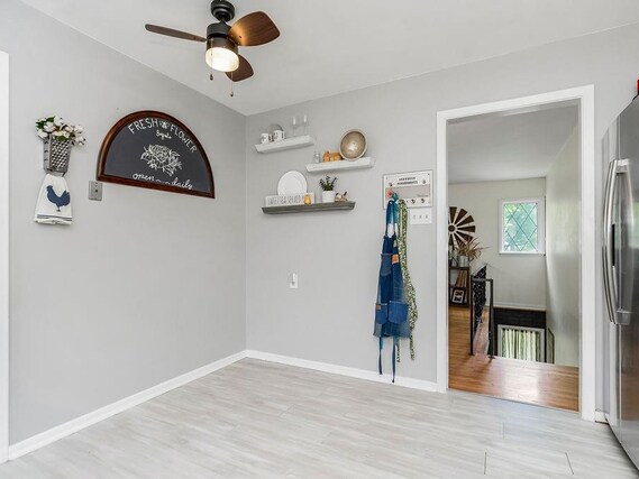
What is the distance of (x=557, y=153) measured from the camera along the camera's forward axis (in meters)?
5.07

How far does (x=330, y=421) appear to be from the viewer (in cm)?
233

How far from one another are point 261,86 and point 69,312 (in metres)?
2.25

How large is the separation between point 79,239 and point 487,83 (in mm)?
3097

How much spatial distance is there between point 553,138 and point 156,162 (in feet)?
15.0

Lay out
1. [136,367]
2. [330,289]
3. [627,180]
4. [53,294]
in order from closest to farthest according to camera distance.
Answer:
1. [627,180]
2. [53,294]
3. [136,367]
4. [330,289]

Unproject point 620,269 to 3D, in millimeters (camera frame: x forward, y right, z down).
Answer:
(1839, 1592, 160)

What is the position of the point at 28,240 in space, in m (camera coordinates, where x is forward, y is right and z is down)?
(2.04, -1.68, 0.01)

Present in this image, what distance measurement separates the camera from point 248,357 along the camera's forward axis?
12.0 ft

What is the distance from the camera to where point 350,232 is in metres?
3.16

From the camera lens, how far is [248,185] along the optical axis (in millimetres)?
3709

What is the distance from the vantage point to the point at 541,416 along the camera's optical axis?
237 centimetres

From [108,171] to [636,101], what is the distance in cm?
317

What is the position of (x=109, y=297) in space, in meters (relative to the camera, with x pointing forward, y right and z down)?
(2.46, -1.47, 0.41)

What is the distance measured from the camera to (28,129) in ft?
6.70

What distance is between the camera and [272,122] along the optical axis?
3.58 metres

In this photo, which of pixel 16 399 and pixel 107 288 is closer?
pixel 16 399

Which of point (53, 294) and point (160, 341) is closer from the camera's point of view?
point (53, 294)

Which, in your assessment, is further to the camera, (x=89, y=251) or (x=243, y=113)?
(x=243, y=113)

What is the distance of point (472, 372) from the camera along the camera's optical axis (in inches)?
125

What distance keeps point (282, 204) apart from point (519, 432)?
8.31 feet

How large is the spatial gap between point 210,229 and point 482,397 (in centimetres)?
269

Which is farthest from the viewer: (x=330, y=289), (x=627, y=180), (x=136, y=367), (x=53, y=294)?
(x=330, y=289)
